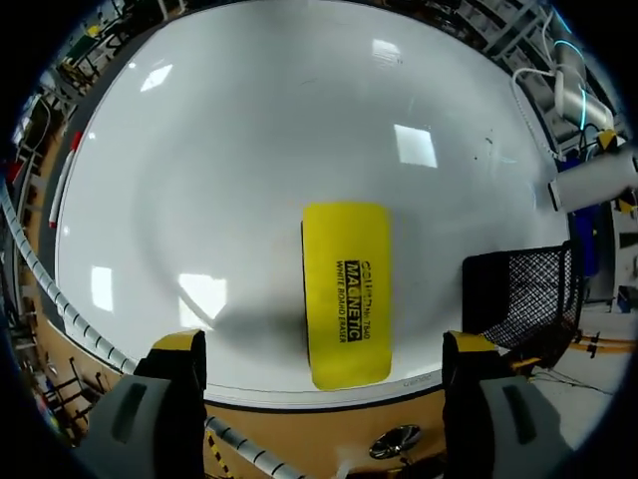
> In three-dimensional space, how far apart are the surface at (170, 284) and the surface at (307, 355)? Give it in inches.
4 inches.
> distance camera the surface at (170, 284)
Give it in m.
0.12 meters.
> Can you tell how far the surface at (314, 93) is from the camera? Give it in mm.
150 millimeters.
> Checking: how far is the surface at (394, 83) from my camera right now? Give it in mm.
163 millimeters.
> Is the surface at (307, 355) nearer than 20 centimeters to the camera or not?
Yep.
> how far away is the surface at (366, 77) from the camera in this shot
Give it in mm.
160 millimeters.
